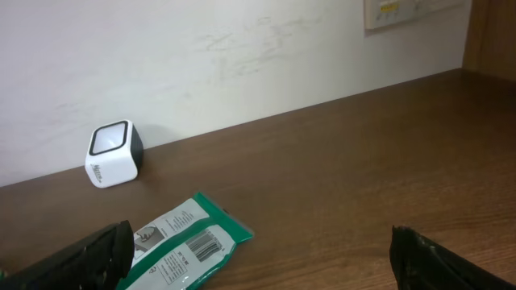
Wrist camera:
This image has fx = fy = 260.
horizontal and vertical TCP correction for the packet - Left by 8.5 centimeters / down by 16.6 centimeters.
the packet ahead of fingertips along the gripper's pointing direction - 16.3 centimeters.
